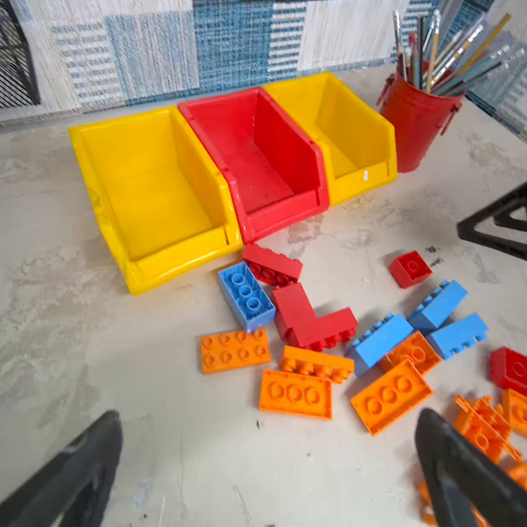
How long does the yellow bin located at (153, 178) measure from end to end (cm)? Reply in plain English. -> It's about 18.0 cm long.
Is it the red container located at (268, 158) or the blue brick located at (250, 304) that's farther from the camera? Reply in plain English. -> Farther: the red container
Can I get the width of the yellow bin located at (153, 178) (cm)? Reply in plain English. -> Around 12.0 cm across.
